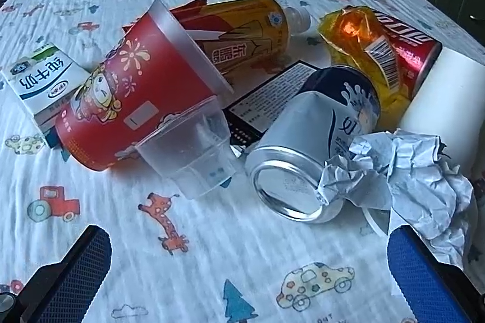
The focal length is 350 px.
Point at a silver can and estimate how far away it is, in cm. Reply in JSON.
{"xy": [336, 107], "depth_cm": 21.7}
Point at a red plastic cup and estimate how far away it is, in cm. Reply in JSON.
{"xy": [158, 74], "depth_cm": 20.5}
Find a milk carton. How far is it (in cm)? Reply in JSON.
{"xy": [46, 79], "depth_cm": 27.0}
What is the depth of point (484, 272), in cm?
19.3
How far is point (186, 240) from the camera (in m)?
0.21
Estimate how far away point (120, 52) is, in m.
0.21
